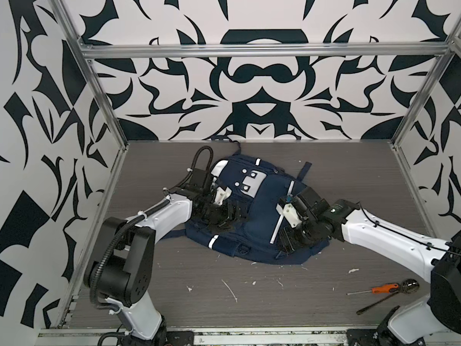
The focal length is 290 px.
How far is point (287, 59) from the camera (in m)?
1.011
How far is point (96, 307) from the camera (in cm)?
44.6
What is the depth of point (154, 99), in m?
1.133
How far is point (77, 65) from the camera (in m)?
0.974
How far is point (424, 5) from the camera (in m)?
0.875
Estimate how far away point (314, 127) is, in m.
1.245
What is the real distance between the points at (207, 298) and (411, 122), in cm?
102.3
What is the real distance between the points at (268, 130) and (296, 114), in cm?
13.7
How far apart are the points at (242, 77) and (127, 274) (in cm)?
80.6
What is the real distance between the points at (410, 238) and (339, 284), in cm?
42.0
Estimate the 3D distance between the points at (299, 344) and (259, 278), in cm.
20.1
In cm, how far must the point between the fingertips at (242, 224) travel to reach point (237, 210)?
9.2
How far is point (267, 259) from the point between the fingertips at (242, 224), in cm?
12.7
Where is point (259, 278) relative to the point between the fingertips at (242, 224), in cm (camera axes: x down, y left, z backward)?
15.8, -5.2, 1.9
